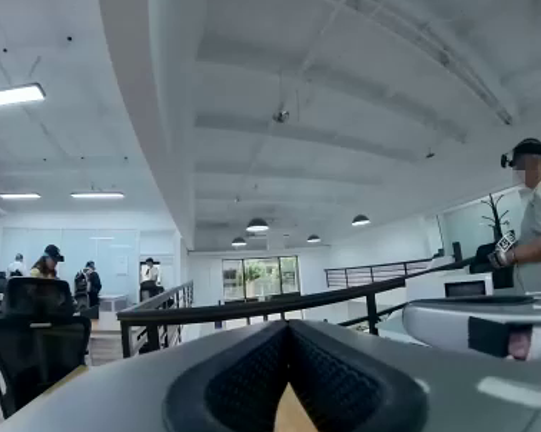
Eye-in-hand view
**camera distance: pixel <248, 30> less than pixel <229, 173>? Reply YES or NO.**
YES.

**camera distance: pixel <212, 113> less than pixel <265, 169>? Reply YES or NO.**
YES.

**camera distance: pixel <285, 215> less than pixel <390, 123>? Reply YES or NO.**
NO.

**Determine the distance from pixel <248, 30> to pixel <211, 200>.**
15.5 feet.

